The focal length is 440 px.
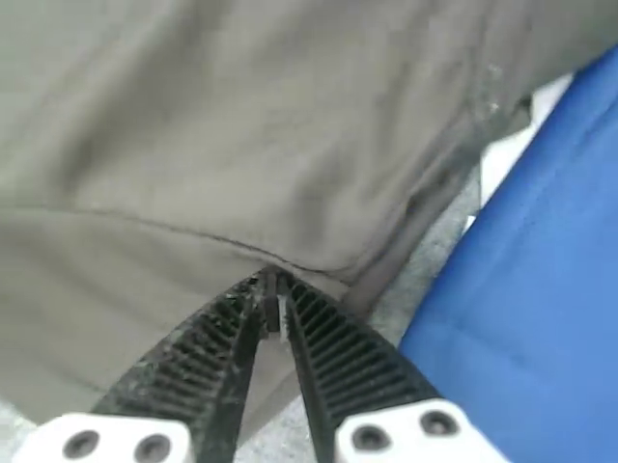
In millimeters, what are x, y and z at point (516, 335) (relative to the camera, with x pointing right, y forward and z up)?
(49, 101, -25)

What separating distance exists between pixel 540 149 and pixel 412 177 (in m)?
0.030

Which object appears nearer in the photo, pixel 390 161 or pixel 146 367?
pixel 146 367

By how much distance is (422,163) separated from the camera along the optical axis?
4.60 inches

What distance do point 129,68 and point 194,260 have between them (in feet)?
0.173

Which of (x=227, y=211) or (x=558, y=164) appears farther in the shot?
(x=227, y=211)

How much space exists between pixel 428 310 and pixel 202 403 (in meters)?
0.061

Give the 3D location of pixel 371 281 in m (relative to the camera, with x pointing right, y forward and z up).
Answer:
(0.020, 0.129, -0.016)

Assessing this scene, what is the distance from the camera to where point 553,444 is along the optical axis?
0.341 ft

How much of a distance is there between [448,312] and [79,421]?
8.2cm

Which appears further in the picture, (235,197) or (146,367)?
(235,197)

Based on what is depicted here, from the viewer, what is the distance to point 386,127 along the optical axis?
0.117 m

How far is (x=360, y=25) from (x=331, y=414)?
9.2cm

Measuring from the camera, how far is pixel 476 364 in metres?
0.104

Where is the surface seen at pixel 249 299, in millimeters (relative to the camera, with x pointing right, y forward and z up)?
(-14, 115, -19)

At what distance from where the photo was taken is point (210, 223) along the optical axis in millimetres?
118

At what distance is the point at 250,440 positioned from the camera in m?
0.156

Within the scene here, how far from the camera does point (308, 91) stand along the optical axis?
0.382 feet

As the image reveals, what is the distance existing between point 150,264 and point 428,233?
0.081 meters

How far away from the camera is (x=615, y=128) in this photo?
0.093 m

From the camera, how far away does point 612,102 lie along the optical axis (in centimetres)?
9.5
